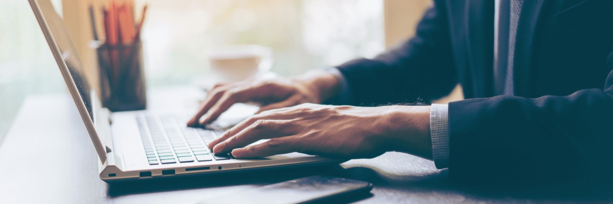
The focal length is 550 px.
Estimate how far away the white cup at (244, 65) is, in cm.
129.9
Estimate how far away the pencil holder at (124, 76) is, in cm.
120.5
